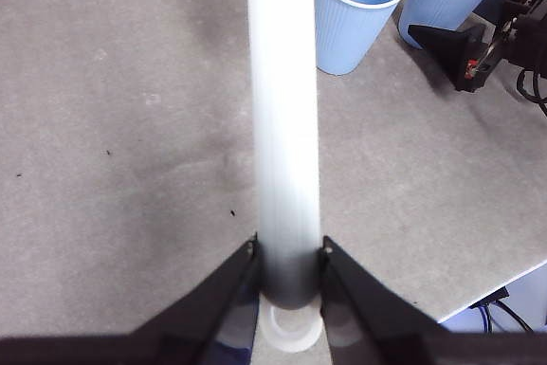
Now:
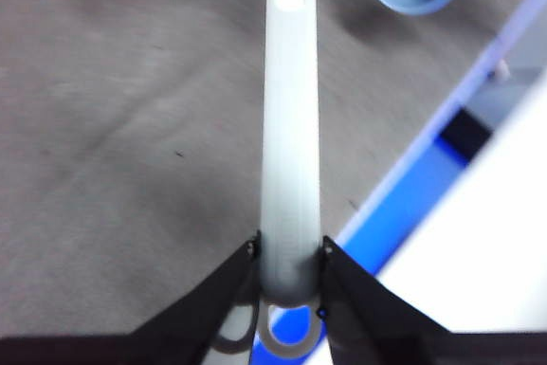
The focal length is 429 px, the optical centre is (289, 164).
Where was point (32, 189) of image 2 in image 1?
[82, 183]
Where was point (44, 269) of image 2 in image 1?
[55, 271]
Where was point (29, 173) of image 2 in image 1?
[86, 167]
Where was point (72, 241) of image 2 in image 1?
[95, 254]
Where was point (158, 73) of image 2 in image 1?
[246, 125]
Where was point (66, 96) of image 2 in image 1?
[154, 107]
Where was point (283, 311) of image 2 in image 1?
moved
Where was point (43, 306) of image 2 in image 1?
[37, 309]
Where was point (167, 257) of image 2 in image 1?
hidden
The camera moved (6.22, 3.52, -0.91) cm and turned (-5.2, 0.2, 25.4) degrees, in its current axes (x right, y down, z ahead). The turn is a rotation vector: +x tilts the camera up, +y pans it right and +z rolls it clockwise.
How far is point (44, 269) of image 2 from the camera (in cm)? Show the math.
Same point in image 1: (55, 271)
Lens distortion: small
With the camera's turn undone = (55, 271) rotated by (5.2, -0.2, -25.4) degrees = (118, 319)
Parallax in x = 118 - 44 = 74 px
Pixels from centre = 118 - 289 = -171 px
Depth = (focal length * move right - pixels from centre * move ahead) / parallax = (429 * 6.22 - (-171) * (-0.91)) / 74 = (2668.38 - 155.61) / 74 = 2512.77 / 74 = 34.0 cm
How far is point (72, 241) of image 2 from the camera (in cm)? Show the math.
Same point in image 1: (95, 254)
Lens distortion: small
With the camera's turn undone = (95, 254) rotated by (5.2, -0.2, -25.4) degrees = (145, 288)
Parallax in x = 145 - 72 = 73 px
Pixels from centre = 145 - 289 = -144 px
Depth = (focal length * move right - pixels from centre * move ahead) / parallax = (429 * 6.22 - (-144) * (-0.91)) / 73 = (2668.38 - 131.04) / 73 = 2537.34 / 73 = 34.8 cm
